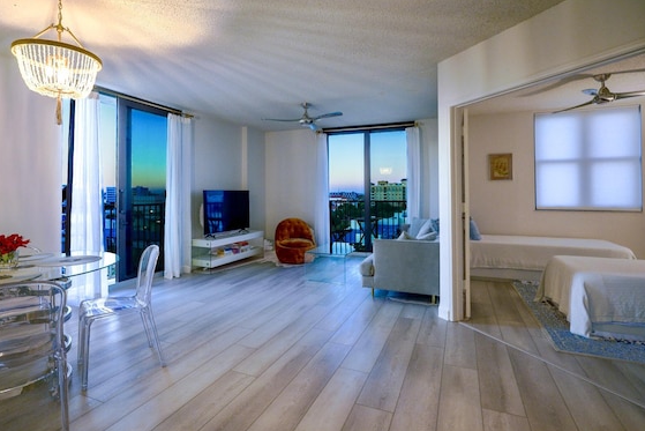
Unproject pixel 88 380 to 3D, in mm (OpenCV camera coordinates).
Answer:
(-1543, 1085, 2108)

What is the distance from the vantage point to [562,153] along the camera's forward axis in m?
5.78

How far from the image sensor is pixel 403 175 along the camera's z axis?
21.5ft

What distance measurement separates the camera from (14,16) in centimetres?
247

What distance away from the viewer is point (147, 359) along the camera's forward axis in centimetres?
241

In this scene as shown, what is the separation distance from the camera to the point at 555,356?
2.60m

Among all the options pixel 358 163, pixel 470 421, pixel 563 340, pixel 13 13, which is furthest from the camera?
pixel 358 163

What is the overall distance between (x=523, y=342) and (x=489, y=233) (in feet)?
11.4

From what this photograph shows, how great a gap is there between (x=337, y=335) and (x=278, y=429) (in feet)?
4.23

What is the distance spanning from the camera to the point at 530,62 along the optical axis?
267 cm

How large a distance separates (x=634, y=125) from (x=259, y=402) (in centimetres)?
667

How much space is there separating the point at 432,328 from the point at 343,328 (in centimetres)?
82

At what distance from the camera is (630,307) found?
2834 millimetres

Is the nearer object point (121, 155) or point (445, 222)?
point (445, 222)

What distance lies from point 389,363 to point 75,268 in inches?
88.7

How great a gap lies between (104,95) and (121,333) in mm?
3076

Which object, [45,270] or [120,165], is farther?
[120,165]

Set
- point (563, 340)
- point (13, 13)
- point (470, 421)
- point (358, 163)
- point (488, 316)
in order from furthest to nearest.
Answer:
point (358, 163), point (488, 316), point (563, 340), point (13, 13), point (470, 421)

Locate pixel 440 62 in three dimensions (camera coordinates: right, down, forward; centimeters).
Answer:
(119, -155, 355)

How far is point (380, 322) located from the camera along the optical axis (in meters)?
3.26

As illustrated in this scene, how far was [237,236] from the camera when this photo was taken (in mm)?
5858

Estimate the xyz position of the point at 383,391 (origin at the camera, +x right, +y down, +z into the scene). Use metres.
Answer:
(0.37, 1.09, 2.07)
